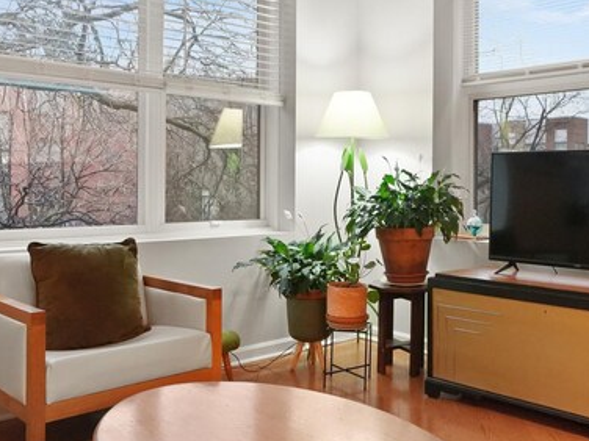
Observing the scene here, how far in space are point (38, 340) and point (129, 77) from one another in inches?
63.9

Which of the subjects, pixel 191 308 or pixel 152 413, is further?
pixel 191 308

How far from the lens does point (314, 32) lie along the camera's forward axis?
13.9ft

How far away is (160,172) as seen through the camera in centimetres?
382

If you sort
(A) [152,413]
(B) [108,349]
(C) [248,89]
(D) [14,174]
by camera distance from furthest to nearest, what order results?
(C) [248,89]
(D) [14,174]
(B) [108,349]
(A) [152,413]

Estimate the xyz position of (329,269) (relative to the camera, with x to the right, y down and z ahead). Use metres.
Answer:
(0.20, 0.27, 3.70)

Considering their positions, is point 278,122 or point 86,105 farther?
point 278,122

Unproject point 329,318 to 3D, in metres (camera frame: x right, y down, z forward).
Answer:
(0.19, 0.50, 3.50)

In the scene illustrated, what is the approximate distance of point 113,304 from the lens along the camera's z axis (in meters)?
2.97

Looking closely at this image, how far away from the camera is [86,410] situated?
2677 millimetres

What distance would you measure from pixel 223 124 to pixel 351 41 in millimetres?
1078

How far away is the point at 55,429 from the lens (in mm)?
3119

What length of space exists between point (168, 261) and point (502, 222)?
1774 millimetres

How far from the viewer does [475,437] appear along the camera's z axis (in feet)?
9.41

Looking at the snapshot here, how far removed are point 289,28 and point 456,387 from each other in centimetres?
238

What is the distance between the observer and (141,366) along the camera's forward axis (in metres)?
2.82

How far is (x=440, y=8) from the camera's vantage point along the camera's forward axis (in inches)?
159

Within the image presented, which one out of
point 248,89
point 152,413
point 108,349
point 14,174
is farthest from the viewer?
point 248,89

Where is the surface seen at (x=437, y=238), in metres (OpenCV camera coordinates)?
(0.89, 0.11, 4.12)

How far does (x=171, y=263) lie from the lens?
12.2 feet

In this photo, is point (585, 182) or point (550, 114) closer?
point (585, 182)

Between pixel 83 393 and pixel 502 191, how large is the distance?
2.12m

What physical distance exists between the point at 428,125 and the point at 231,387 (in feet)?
7.41
